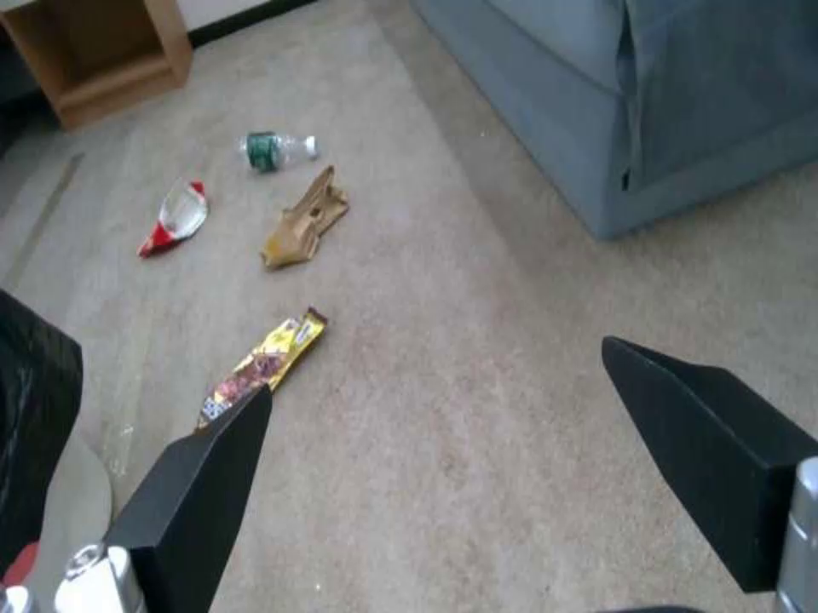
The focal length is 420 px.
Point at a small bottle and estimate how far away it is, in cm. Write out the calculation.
Location: (271, 151)
Endpoints: (240, 151), (318, 151)
Size in pixels = 318 - 240 = 78 px
Real size ~ 16.2 cm
Depth = focal length * real size / size in pixels = 420 * 16.2 / 78 = 87.2 cm
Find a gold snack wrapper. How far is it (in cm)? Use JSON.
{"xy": [268, 363], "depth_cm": 58.2}
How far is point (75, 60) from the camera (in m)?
1.440
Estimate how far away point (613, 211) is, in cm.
57.3
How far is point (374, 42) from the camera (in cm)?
125.1
